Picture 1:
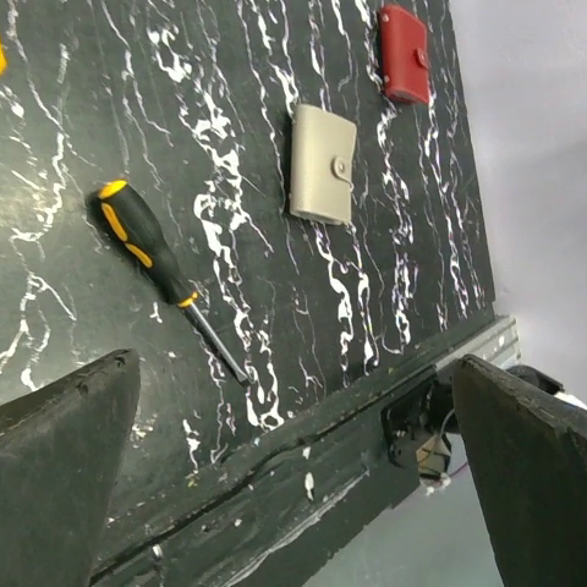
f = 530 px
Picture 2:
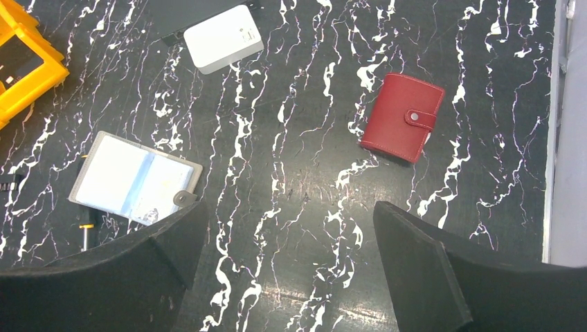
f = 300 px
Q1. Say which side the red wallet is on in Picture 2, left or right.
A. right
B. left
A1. A

